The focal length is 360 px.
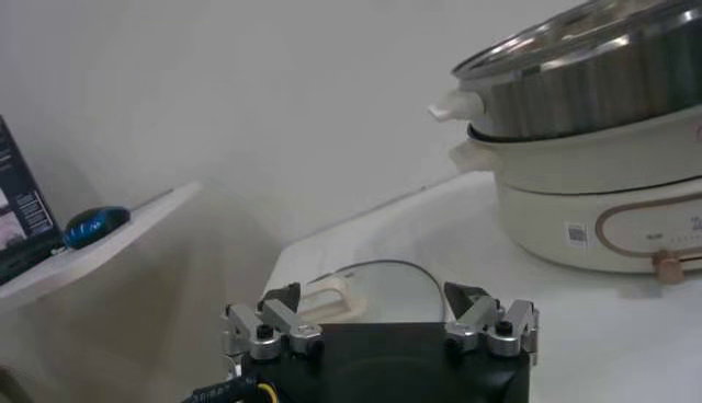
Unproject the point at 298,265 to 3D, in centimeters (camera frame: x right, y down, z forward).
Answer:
(-10.0, 10.9, 65.1)

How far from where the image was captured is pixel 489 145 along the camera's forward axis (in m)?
0.358

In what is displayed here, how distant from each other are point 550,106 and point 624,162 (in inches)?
2.77

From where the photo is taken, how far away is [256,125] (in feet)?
2.298

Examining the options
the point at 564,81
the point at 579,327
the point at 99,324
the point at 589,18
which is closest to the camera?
the point at 564,81

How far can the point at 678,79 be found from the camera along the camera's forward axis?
0.778 ft

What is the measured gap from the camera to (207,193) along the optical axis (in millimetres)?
748

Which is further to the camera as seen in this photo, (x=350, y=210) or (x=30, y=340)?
(x=30, y=340)

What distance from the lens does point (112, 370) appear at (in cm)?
90.6

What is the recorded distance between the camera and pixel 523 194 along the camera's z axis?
0.360 m

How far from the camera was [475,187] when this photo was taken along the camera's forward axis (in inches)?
25.05

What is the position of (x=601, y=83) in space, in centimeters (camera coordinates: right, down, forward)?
(17.8, -8.7, 25.6)

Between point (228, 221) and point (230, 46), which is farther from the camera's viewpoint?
point (228, 221)

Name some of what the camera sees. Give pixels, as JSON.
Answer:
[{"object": "cover", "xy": [362, 287]}]

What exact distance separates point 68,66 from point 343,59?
522mm

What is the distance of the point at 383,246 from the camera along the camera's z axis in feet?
1.915

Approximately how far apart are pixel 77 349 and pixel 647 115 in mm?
1176

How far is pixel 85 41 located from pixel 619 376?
2.965 feet
